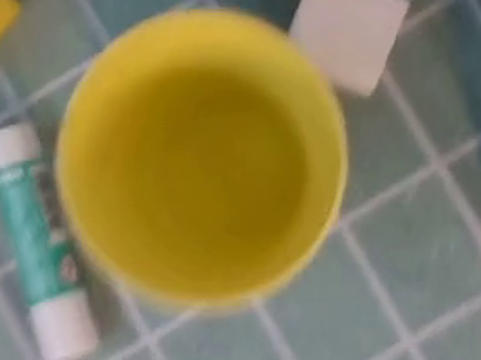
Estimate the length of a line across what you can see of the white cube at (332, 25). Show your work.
Actual size ≈ 3.3 cm
Edge pixels: (297, 11), (391, 49)
Apparent size = √((391 − 297)² + (49 − 11)²) = 101 px
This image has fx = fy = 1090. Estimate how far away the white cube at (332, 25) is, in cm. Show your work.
Distance from the camera = focal length × actual size / apparent size = 1090 × 3.3 / 101 = 35.6 cm
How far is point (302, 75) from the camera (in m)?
0.303
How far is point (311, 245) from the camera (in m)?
0.296
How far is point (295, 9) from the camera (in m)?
0.387
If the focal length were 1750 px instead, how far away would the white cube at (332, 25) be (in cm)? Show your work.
Distance from the camera = focal length × actual size / apparent size = 1750 × 3.3 / 101 = 57.2 cm
